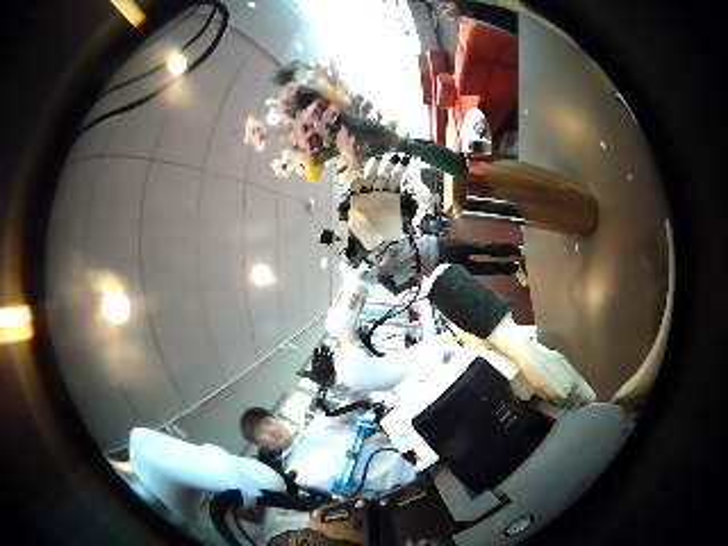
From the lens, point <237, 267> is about 168 cm away.
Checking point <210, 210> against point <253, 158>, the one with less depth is point <210, 210>.
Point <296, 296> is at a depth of 268 cm.
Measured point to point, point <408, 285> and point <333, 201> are 293 cm apart.
